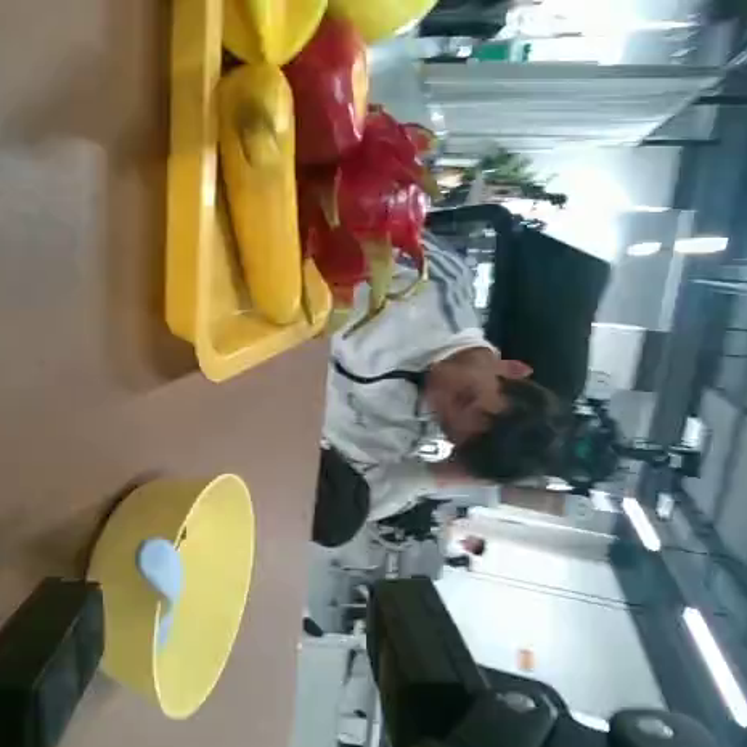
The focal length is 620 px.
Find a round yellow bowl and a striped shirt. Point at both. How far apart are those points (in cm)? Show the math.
Round yellow bowl: at (206, 609), depth ≈ 35.4 cm
Striped shirt: at (378, 421), depth ≈ 113.7 cm
Difference across the image ≈ 23.1 cm
Depth difference = 113.7 − 35.4 = 78.3 cm
Straight-line distance = √(difference across the image² + depth difference²) = √(23.1² + 78.3²) = 81.6 cm
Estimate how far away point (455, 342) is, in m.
1.064
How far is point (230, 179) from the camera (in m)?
0.337
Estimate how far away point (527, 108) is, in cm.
560.3
